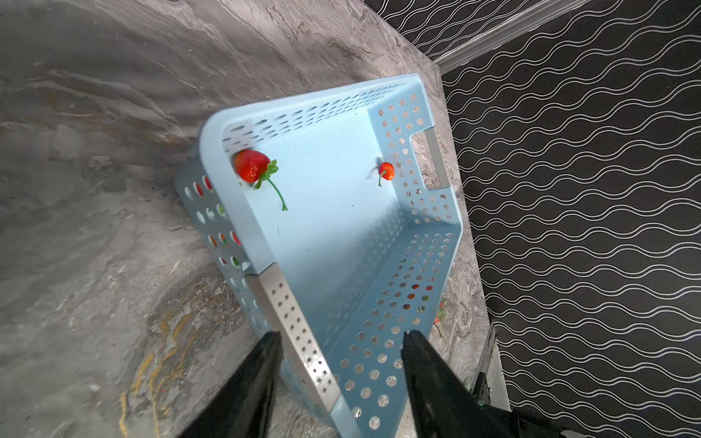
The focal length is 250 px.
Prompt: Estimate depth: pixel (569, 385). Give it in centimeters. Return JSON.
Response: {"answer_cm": 68.1}

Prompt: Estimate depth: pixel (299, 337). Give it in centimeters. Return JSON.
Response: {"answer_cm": 11.9}

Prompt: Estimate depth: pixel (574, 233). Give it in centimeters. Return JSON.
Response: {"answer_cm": 62.1}

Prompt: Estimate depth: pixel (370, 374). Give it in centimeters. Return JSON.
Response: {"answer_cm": 20.9}

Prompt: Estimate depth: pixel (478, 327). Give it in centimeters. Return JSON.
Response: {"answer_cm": 65.2}

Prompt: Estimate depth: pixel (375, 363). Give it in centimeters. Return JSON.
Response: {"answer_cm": 21.5}

